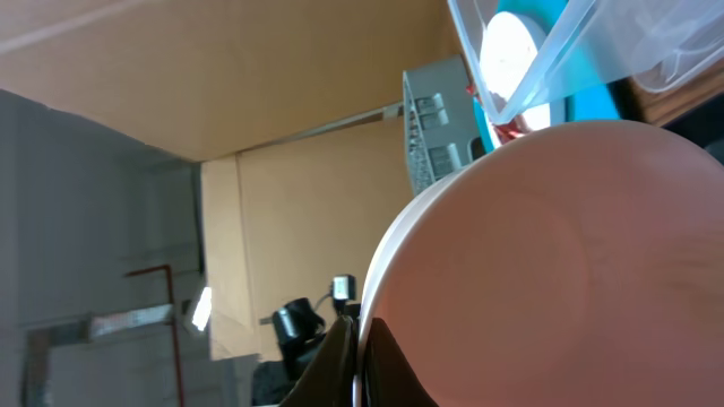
Identify the one closer to the camera: pixel [303, 170] or pixel [152, 259].

pixel [303, 170]

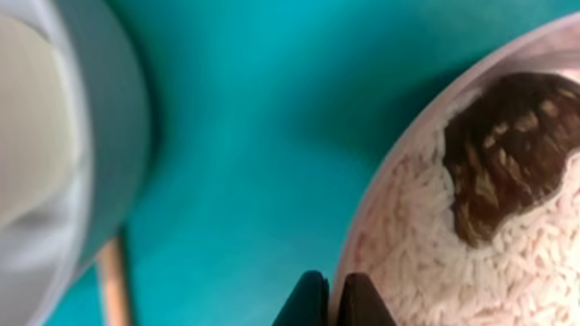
Identify the one closer to the camera: pixel [370, 59] or pixel [352, 290].

pixel [352, 290]

